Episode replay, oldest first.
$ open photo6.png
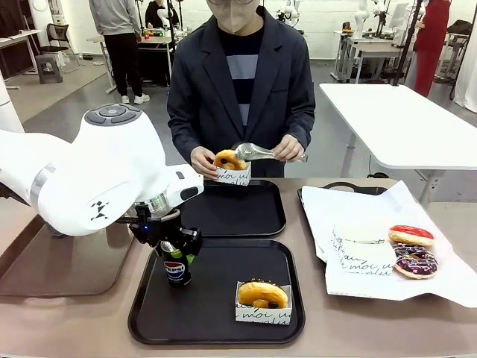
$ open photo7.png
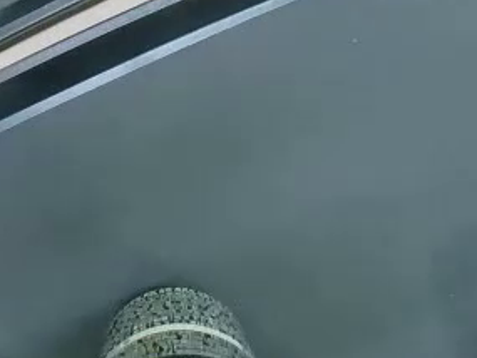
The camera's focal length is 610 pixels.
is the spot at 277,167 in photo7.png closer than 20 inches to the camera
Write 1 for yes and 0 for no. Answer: 1
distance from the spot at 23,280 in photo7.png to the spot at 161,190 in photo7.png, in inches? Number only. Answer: 2.4
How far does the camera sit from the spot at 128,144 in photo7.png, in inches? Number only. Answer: 8.5
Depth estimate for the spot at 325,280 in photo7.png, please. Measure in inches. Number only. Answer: 9.1
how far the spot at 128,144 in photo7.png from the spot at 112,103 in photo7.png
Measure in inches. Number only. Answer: 0.6
